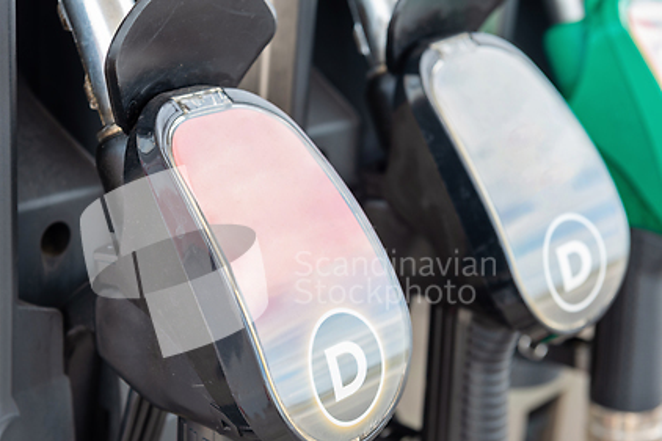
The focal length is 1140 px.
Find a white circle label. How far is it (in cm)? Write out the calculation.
Position in the image: (574, 261)
Edges: (573, 214), (574, 311)
Size in pixels = √((574 − 573)² + (311 − 214)²) = 97 px
True size ≈ 5.5 cm
Distance from the camera = focal length × true size / size in pixels = 1140 × 5.5 / 97 = 64.6 cm
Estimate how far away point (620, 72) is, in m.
0.75
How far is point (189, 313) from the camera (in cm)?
51.9
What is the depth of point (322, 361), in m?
0.52
